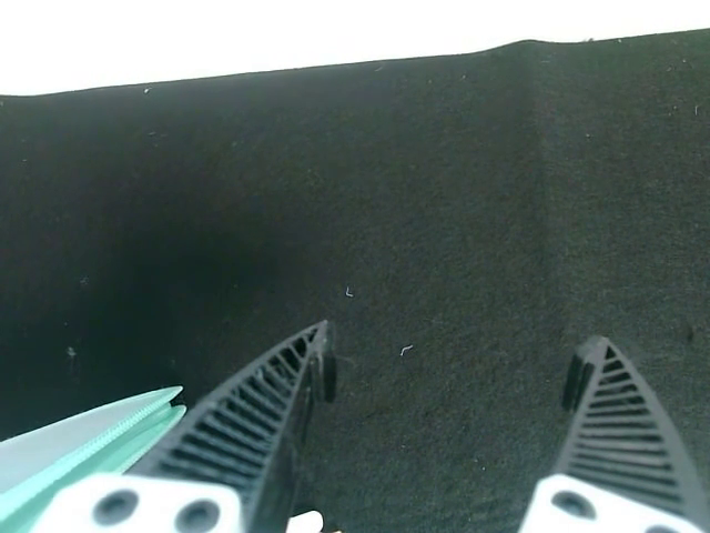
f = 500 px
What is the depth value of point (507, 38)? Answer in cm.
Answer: It's about 37 centimeters away.
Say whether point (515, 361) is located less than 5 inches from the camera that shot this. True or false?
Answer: False.
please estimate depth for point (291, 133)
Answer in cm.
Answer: Depth: 37 centimeters.
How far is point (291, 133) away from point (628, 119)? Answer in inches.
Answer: Somewhere around 9 inches.
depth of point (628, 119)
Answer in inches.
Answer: 13 inches from the camera.
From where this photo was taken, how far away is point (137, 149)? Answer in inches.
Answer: The depth is 15 inches.
